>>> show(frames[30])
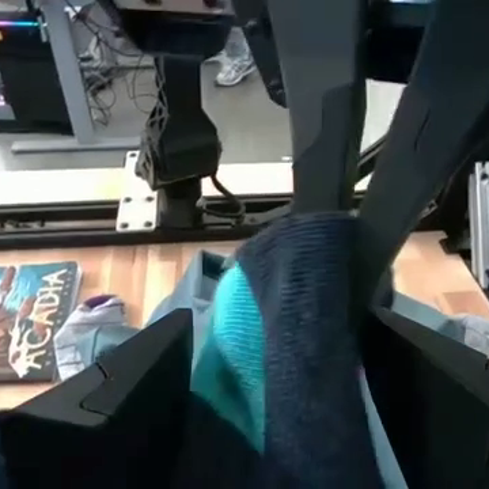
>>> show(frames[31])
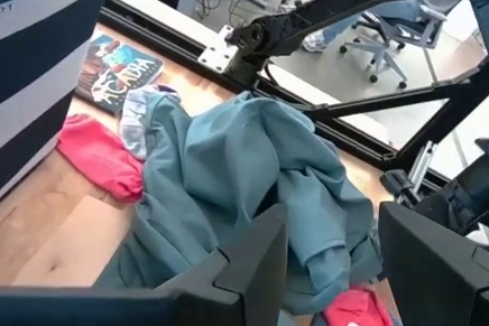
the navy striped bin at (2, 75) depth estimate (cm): 23
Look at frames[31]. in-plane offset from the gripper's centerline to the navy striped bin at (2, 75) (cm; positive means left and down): [20, -2]
